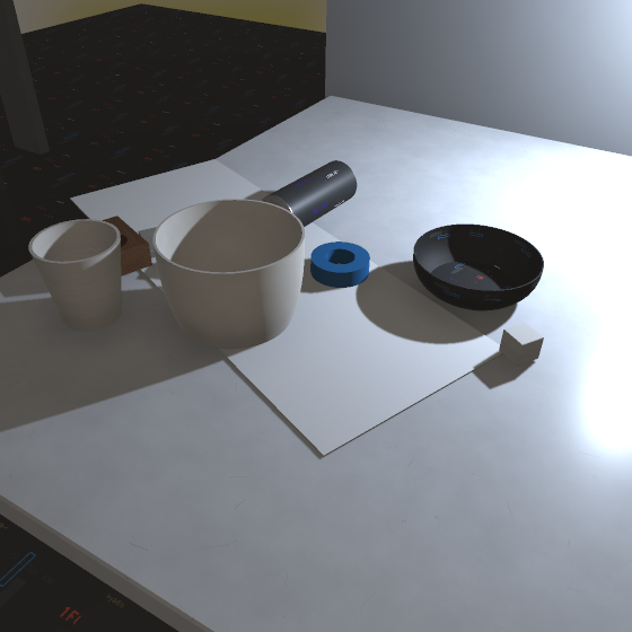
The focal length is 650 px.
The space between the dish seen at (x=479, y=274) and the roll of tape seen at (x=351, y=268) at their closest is 0.046 m.
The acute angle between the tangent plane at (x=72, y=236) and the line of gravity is 9 degrees.
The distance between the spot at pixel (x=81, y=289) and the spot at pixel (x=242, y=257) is 0.168 m.
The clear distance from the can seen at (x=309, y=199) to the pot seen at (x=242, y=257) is 0.079 m.
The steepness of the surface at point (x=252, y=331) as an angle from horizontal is 77 degrees.
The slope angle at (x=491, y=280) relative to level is 0 degrees.
